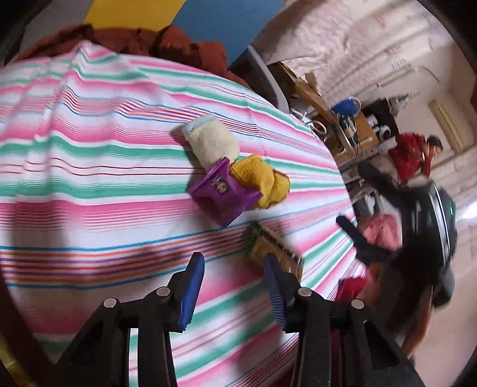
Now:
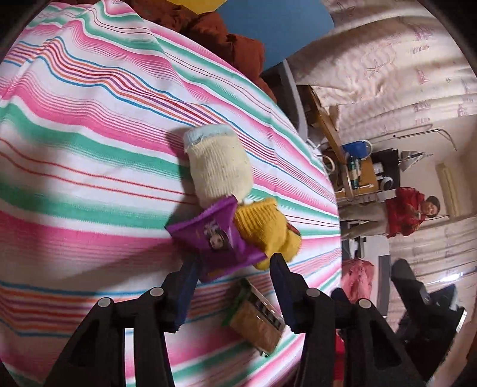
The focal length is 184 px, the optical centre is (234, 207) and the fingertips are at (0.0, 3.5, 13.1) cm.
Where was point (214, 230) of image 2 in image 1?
[219, 180]
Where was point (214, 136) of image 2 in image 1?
[203, 123]
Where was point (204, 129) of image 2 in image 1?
[195, 121]
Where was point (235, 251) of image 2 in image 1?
[238, 193]
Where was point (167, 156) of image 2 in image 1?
[174, 146]
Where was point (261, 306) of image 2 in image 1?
[274, 240]
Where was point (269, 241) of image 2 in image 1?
[261, 182]
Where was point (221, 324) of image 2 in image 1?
[244, 257]
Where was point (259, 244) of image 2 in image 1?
[254, 186]
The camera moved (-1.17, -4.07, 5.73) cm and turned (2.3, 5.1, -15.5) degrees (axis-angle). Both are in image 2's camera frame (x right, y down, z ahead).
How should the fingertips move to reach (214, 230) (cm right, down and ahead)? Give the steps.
Same point in image 1: (219, 180)
Lens distortion: small
Corrected for the turn = (219, 180) rotated by (-2.3, -5.1, 15.5) degrees = (210, 182)
Shift in y = 182 - 230 = -48 px
Pixels from centre = 182 - 207 = -25 px
Depth = (focal length · move down - pixels from centre · move ahead) / shift = (184 · (-4.07) - (-25) · 5.73) / (-48) = (-748.88 - (-143.25)) / (-48) = -605.63 / (-48) = 12.6 cm
Right of the camera = (x - centre x) · depth / focal length = (214 - 234) · 12.6 / 184 = -1.4 cm
Down from the camera = (y - centre y) · depth / focal length = (230 - 207) · 12.6 / 184 = 1.6 cm
From the fingertips = (right, down, depth) - fingertips = (-1.4, 1.6, 12.6) - (0.0, 3.5, 13.1) = (-1.4, -1.9, -0.5) cm
Is that point where the fingertips would close? no
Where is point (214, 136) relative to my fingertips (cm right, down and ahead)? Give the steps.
Same point in image 1: (203, 123)
Lens distortion: too large to triangulate
Estimated depth ≈ 13.9 cm
Right of the camera ≈ -1.6 cm
Down from the camera ≈ -5.7 cm
From the fingertips = (right, down, depth) - fingertips = (-1.6, -5.7, 13.9) - (0.0, 3.5, 13.1) = (-1.6, -9.2, 0.8) cm
Is that point where the fingertips would close? no
